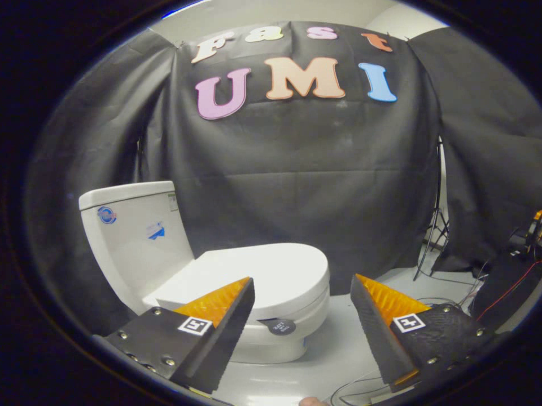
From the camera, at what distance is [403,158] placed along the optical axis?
2.165 ft

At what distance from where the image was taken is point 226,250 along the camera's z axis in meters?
0.539

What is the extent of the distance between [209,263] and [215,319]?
445mm

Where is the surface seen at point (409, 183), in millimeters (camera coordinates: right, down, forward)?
(631, -114, 682)

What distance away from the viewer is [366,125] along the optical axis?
27.10 inches

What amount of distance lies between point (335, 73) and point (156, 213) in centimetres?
102.1

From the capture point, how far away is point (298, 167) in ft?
2.559

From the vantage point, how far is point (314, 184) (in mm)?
775

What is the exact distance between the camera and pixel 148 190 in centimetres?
46.5

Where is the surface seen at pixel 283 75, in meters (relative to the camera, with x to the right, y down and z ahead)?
(0.021, -0.709, 0.695)

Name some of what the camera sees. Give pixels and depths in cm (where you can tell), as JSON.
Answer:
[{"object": "light-stand tripod", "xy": [436, 225], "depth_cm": 73.7}, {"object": "small dark round tag", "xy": [279, 326]}]

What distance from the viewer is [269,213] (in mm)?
827

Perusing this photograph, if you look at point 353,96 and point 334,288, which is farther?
point 334,288

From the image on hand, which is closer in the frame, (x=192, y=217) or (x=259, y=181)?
(x=259, y=181)

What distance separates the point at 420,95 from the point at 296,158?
823mm

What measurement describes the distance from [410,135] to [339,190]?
0.482m

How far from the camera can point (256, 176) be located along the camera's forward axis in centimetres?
81.8
